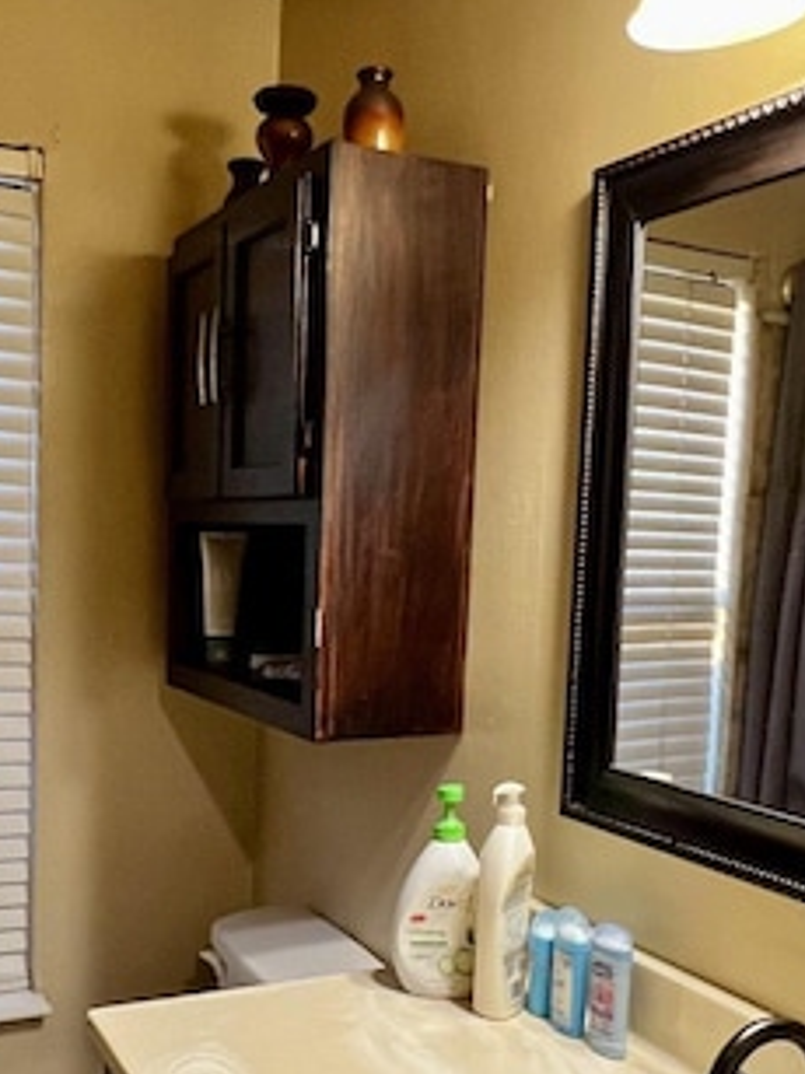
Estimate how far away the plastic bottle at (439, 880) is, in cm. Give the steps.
Edge pixels: (445, 783), (427, 998)
Actual size: about 26.6 cm
Apparent size = sqrt((445 - 427)^2 + (998 - 783)^2) = 216 px
Focal length: about 1130 px
Depth = focal length * actual size / apparent size = 1130 * 26.6 / 216 = 139.2 cm
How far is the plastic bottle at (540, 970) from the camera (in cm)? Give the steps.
Edge pixels: (546, 906), (537, 1018)
Actual size: about 13.3 cm
Apparent size = sqrt((546 - 537)^2 + (1018 - 906)^2) = 112 px
Depth = focal length * actual size / apparent size = 1130 * 13.3 / 112 = 134.2 cm
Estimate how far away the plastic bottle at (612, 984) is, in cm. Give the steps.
Edge pixels: (615, 924), (604, 1058)
Actual size: about 14.9 cm
Apparent size = sqrt((615 - 604)^2 + (1058 - 924)^2) = 134 px
Depth = focal length * actual size / apparent size = 1130 * 14.9 / 134 = 125.6 cm
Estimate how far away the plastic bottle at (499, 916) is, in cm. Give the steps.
Edge pixels: (512, 781), (496, 1021)
Actual size: about 28.2 cm
Apparent size = sqrt((512 - 496)^2 + (1021 - 781)^2) = 241 px
Depth = focal length * actual size / apparent size = 1130 * 28.2 / 241 = 132.2 cm
